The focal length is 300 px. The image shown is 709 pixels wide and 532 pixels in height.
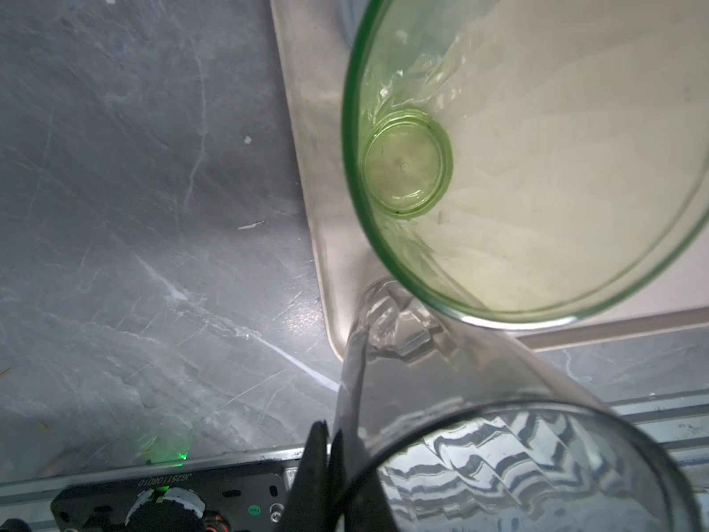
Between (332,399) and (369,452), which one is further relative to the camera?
(332,399)

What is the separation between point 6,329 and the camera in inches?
8.27

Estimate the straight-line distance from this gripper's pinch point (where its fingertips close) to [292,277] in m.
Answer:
0.13

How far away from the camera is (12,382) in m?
0.22

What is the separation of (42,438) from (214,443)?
0.14m

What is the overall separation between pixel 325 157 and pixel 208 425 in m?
0.22

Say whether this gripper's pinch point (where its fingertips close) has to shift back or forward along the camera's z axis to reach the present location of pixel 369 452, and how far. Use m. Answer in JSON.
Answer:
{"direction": "back", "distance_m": 0.021}

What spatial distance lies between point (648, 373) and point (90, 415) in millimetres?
449

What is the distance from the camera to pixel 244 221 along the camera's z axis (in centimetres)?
20.3

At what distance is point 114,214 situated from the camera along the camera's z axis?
0.646 feet

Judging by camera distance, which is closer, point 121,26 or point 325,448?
point 325,448

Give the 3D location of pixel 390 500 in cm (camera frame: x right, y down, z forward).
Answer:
(1.4, 8.4, 11.5)

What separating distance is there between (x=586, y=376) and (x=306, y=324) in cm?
22.4

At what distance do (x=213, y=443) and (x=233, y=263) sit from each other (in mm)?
147

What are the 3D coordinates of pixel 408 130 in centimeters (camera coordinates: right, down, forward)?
(3.4, -8.1, 19.4)

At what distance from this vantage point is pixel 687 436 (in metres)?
0.26

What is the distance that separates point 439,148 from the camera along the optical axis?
19.7cm

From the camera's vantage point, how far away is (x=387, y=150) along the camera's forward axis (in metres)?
0.20

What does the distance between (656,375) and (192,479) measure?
0.38m

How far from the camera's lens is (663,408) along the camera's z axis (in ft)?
0.83

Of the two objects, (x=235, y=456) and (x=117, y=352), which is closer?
(x=117, y=352)

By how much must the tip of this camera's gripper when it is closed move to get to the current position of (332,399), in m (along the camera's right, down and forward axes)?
(-0.012, 0.048, 0.144)

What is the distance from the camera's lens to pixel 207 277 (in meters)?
0.21

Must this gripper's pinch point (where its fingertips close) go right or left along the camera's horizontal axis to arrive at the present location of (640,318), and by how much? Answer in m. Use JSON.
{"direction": "right", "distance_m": 0.218}

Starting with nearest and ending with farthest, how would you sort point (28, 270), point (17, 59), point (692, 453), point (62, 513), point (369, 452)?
point (369, 452) < point (17, 59) < point (28, 270) < point (62, 513) < point (692, 453)

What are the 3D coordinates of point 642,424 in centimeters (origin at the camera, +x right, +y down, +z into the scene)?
(23.4, 12.0, 25.5)

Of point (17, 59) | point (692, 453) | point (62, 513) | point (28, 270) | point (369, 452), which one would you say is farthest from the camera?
point (692, 453)
